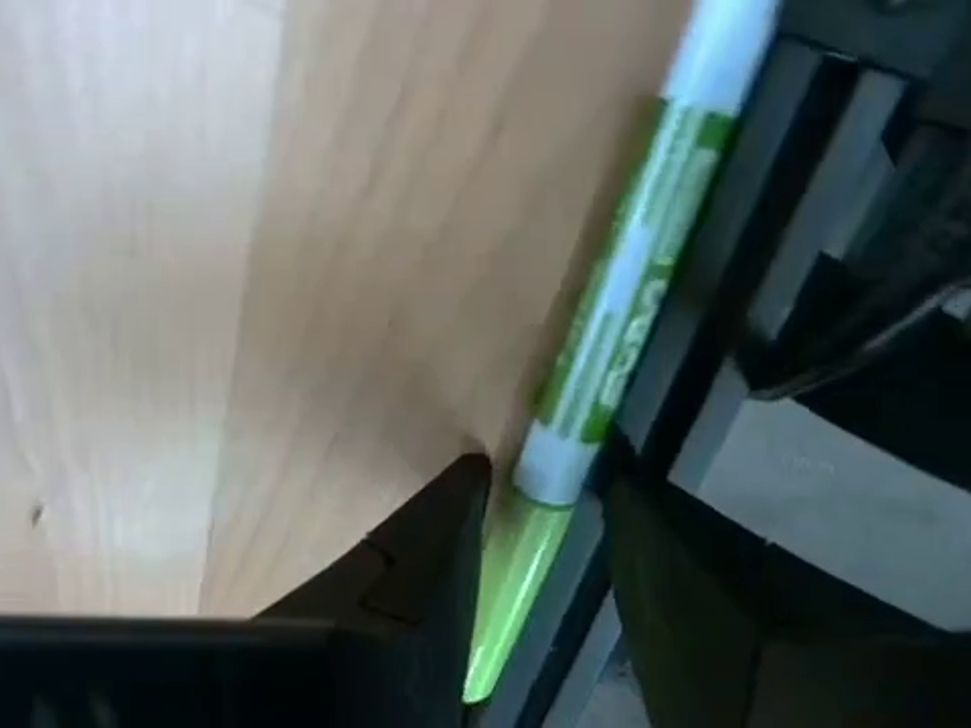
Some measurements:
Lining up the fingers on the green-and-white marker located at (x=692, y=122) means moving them 1.7 cm to the right and 5.7 cm up.
